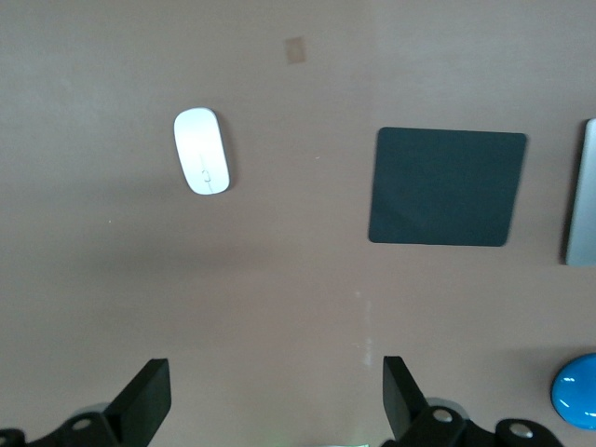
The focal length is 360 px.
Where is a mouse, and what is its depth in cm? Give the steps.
Position in the image: (197, 135)
Edges: (191, 109), (210, 194)
Apparent size = √((210 - 191)² + (194 - 109)²) = 87 px
Physical size ≈ 11.3 cm
Depth = focal length · physical size / apparent size = 360 · 11.3 / 87 = 46.8 cm
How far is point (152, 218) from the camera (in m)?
0.515
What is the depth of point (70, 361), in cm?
58.8
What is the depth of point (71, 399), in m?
0.611
